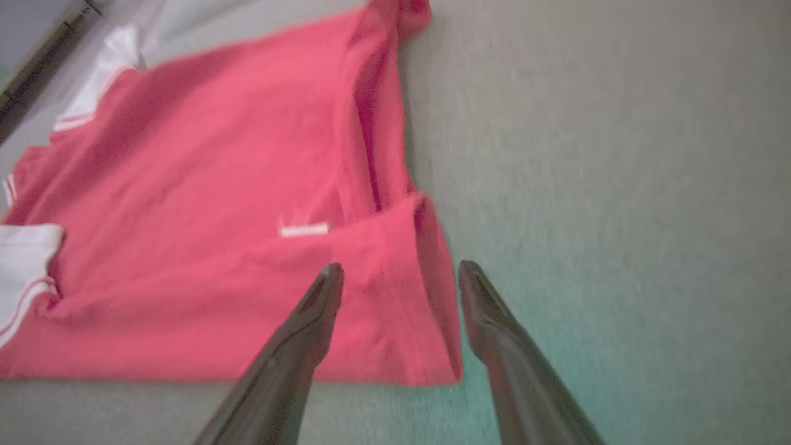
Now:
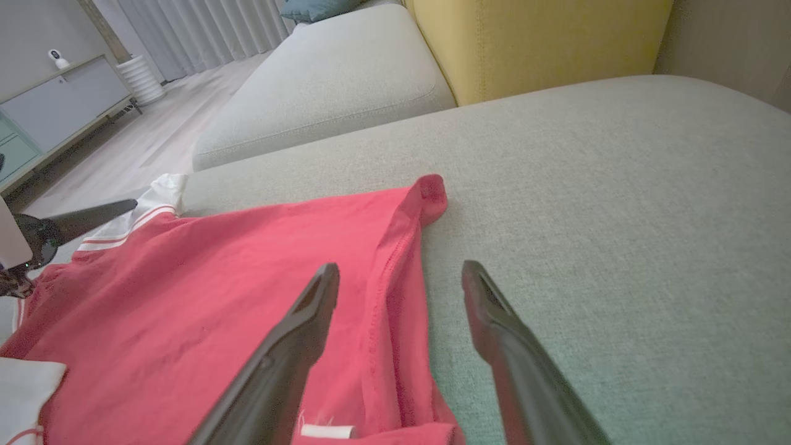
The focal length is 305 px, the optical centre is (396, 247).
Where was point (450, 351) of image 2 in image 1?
[430, 157]
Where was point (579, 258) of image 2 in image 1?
[577, 53]
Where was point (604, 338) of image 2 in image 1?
[594, 126]
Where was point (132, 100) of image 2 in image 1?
[88, 0]
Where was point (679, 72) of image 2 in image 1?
out of view
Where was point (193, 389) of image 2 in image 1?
[180, 222]
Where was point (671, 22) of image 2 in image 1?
out of view
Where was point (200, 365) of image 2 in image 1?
[184, 202]
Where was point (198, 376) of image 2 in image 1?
[183, 211]
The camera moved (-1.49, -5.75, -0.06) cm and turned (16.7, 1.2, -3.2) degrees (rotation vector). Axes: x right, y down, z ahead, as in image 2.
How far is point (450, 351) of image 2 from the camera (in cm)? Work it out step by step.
Match in image 1: (430, 157)
Lens distortion: small
Corrected for the turn = (430, 157) rotated by (-16.7, -1.2, 3.2) degrees = (425, 250)
Shift in y = 250 − 351 = -101 px
Pixels from centre = 250 − 247 = 3 px
Depth = (focal length × move down − pixels from centre × move ahead) ÷ shift = (305 × (-5.75) − 3 × (-0.06)) ÷ (-101) = (-1753.75 − (-0.18)) ÷ (-101) = -1753.57 ÷ (-101) = 17.4 cm
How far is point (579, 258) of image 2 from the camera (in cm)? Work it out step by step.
Match in image 1: (577, 53)
Lens distortion: small
Corrected for the turn = (577, 53) rotated by (-16.7, -1.2, 3.2) degrees = (555, 171)
Shift in y = 171 − 258 = -87 px
Pixels from centre = 171 − 247 = -76 px
Depth = (focal length × move down − pixels from centre × move ahead) ÷ shift = (305 × (-5.75) − (-76) × (-0.06)) ÷ (-87) = (-1753.75 − 4.56) ÷ (-87) = -1758.31 ÷ (-87) = 20.2 cm
